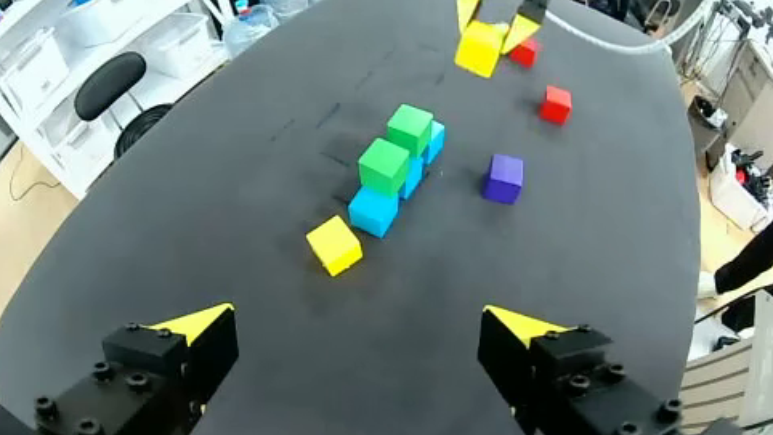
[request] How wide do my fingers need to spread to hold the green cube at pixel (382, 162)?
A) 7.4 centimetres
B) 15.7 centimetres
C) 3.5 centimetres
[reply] C
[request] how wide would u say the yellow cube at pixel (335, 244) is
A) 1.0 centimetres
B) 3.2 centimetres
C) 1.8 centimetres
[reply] B
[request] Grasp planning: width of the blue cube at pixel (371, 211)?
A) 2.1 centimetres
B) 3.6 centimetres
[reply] B
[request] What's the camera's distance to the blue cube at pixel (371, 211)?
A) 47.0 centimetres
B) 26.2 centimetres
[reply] B
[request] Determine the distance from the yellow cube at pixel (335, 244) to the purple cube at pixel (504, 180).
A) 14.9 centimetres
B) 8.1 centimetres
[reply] A
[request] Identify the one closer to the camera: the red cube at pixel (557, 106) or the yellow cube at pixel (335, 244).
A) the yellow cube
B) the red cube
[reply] A
